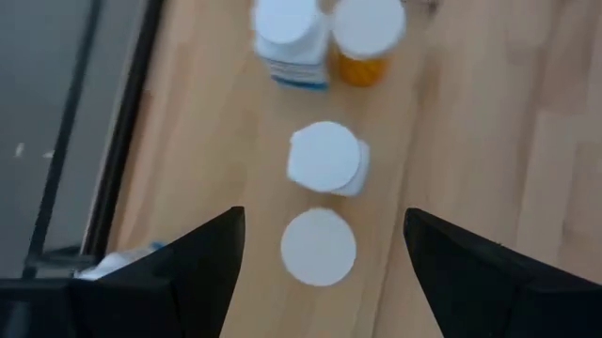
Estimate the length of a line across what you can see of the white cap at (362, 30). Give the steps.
True size ~ 4.3 cm
Endpoints: (333, 30), (404, 30)
Size in pixels = 404 - 333 = 71 px
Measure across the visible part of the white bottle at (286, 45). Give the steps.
True size ~ 4.7 cm
Endpoints: (255, 45), (327, 45)
Size in pixels = 327 - 255 = 72 px
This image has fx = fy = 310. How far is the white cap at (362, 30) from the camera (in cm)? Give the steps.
Depth = focal length * true size / size in pixels = 310 * 4.3 / 71 = 18.8 cm
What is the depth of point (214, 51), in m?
0.273
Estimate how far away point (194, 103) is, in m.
0.272
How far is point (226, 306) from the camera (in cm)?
8.7
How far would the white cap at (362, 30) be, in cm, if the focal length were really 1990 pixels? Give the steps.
Depth = focal length * true size / size in pixels = 1990 * 4.3 / 71 = 120.5 cm
